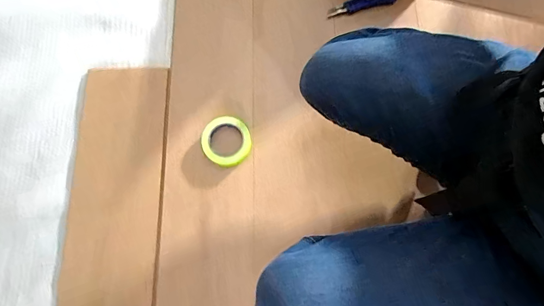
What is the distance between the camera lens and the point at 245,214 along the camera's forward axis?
0.728 metres

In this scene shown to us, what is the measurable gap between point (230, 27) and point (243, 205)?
1.553 ft

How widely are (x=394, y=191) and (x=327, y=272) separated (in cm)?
45.6

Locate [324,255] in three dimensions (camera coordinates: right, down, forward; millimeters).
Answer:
(55, 108, 350)

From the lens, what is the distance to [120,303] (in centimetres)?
66.6

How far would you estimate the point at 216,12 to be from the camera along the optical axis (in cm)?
86.4

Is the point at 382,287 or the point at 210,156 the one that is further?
the point at 210,156

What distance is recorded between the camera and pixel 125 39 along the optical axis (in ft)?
2.897

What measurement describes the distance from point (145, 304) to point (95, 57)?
623 mm

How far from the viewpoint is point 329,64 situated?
1.680 ft

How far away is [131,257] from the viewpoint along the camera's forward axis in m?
0.700

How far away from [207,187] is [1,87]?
548 millimetres

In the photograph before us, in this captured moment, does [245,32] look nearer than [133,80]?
No

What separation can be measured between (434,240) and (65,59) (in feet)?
2.945

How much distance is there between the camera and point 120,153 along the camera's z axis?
29.76 inches

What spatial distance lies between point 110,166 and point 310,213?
465 mm

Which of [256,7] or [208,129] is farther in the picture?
[256,7]

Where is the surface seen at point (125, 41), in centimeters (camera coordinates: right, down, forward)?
(-39.7, -30.2, 88.2)

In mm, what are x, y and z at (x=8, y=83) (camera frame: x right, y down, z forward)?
(-627, -165, 765)

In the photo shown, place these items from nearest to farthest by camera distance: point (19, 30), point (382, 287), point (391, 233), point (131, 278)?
point (382, 287)
point (391, 233)
point (131, 278)
point (19, 30)

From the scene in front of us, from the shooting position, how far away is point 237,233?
71.4 cm

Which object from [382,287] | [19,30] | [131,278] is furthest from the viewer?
[19,30]

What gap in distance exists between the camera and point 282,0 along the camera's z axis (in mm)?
903
